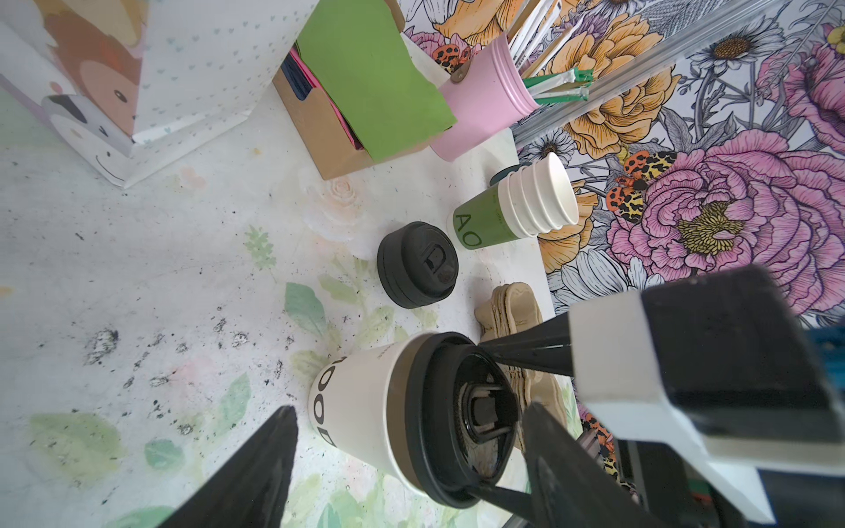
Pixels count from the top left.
Distance, please: fingertips to the round black plastic sip lid located at (462, 412). I need it in cm.
8.0 centimeters.
Distance, please: fingertips to the small pale paper cup located at (356, 402). I need it in cm.
10.3 centimeters.
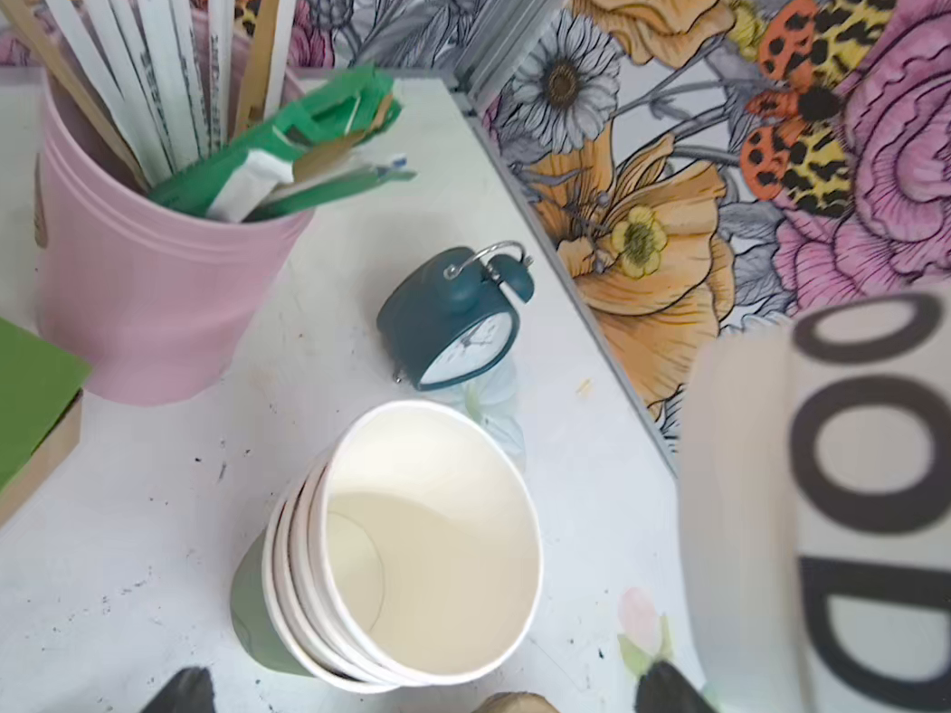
Distance, please: fingertips to the pink straw cup located at (155, 285). I need it in cm.
19.9 centimeters.
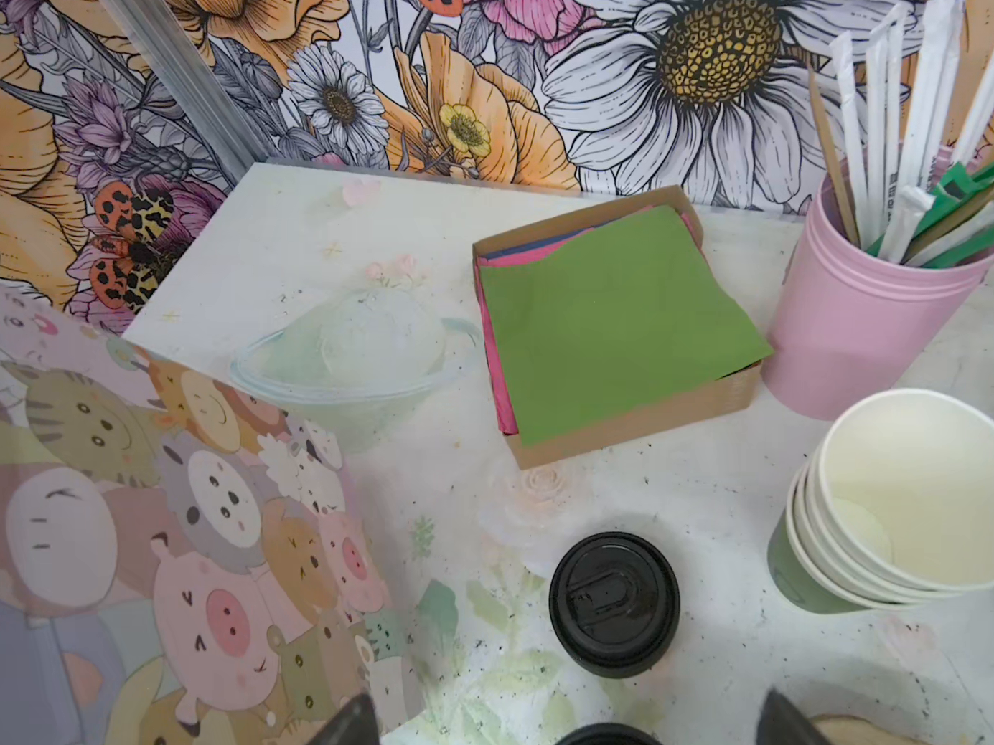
Distance, please: fingertips to the spare lids located at (613, 600). I need it in cm.
22.7 centimeters.
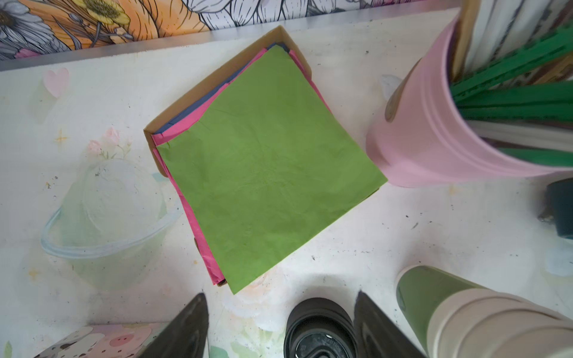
Distance, please: fingertips to the green tissue sheet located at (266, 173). I need it in cm.
15.7 centimeters.
